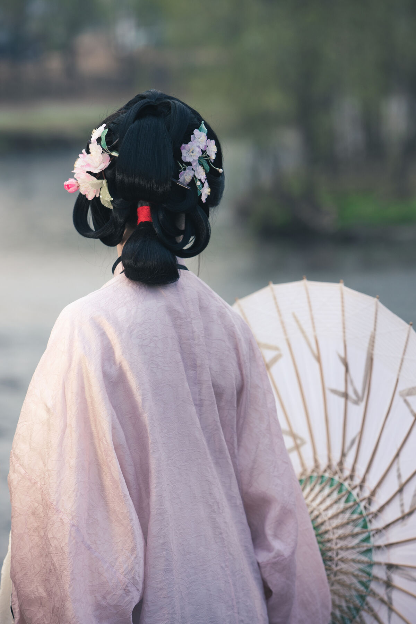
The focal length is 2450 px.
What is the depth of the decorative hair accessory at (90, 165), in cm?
383.0
